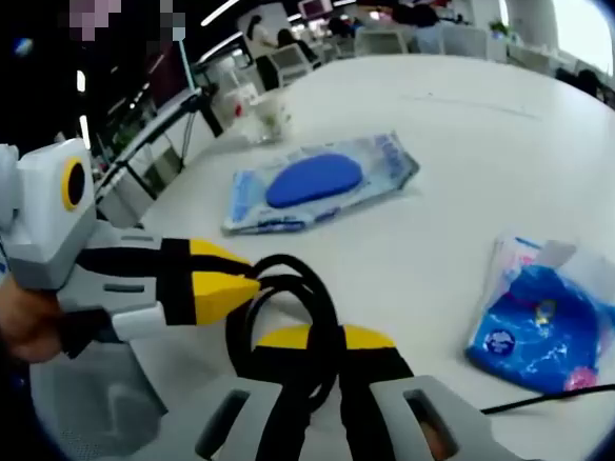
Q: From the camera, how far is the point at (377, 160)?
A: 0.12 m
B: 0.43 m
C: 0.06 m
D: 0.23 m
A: D
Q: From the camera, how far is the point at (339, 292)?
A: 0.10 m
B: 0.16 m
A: B
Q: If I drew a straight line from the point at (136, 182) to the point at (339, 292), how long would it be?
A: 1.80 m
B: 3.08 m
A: A
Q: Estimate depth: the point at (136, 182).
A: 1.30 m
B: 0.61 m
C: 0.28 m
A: A
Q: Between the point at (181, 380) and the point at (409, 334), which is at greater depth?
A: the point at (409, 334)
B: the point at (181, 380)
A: B
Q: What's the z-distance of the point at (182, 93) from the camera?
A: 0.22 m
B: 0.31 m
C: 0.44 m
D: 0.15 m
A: C
